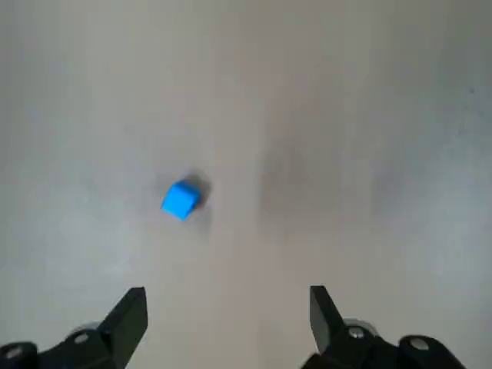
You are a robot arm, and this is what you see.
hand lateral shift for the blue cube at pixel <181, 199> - left by 4 cm
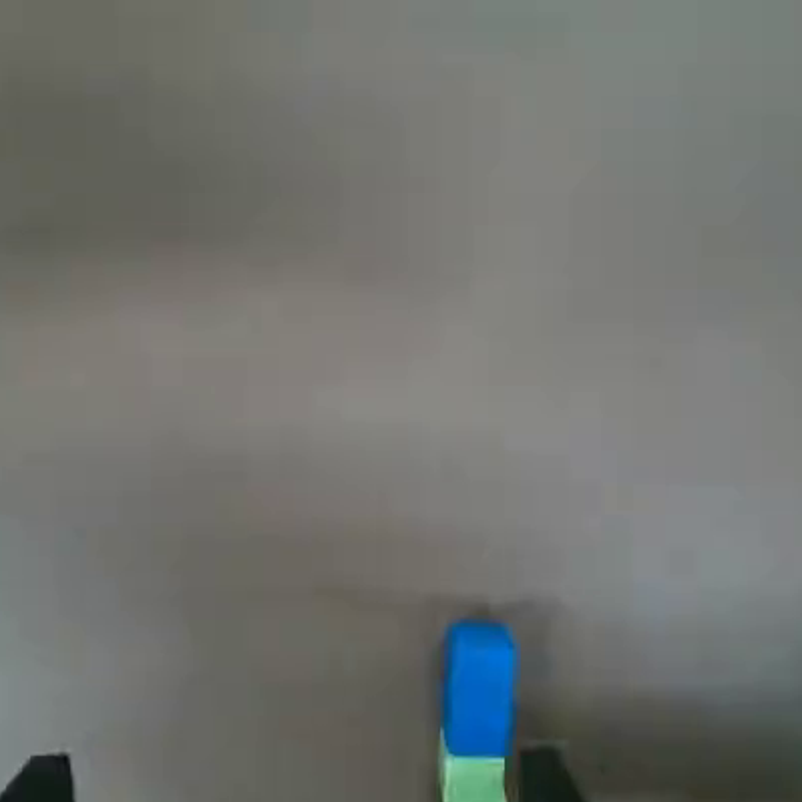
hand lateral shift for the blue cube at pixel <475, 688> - right by 5 cm
